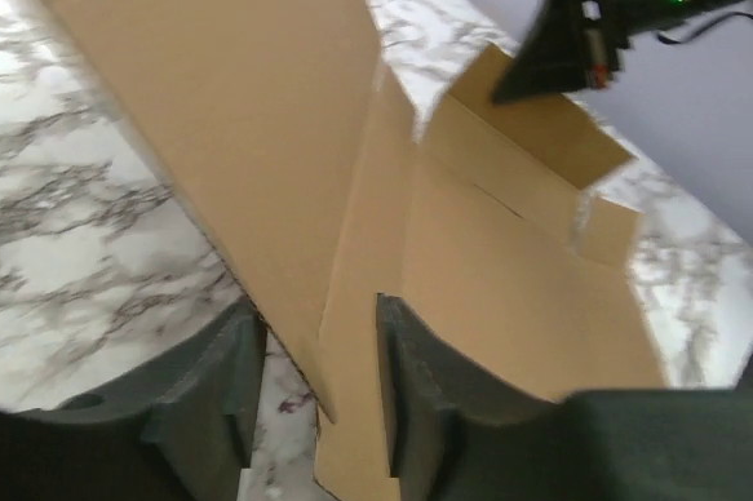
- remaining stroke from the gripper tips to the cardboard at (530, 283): 140 millimeters
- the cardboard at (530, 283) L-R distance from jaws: right: 147 millimeters
